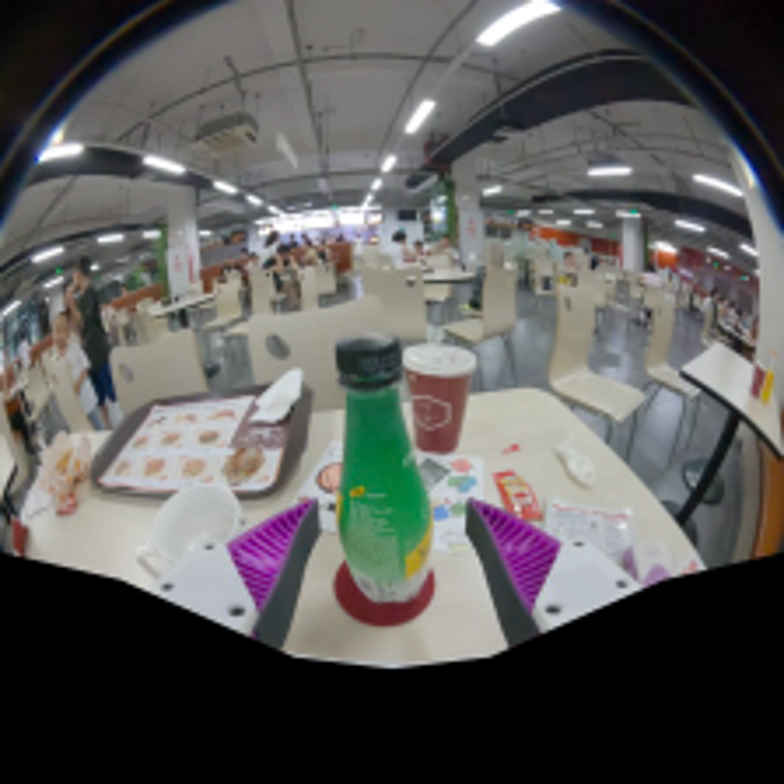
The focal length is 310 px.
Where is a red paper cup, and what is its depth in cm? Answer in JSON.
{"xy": [439, 393], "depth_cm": 35.0}
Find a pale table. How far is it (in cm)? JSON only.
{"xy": [526, 439], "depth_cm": 41.3}
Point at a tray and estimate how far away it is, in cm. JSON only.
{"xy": [194, 446], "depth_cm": 40.4}
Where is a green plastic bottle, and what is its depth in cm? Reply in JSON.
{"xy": [379, 491], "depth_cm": 13.0}
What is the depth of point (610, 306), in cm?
294.2
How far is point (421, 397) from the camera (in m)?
0.362
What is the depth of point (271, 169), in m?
4.640
